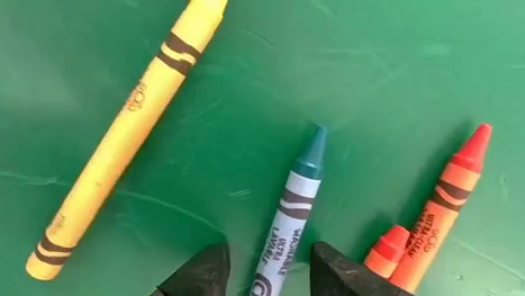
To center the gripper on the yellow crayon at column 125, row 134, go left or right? left
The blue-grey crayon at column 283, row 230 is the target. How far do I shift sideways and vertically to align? right 0.2 centimetres; up 1.1 centimetres
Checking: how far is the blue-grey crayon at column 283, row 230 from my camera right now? 10.4 centimetres
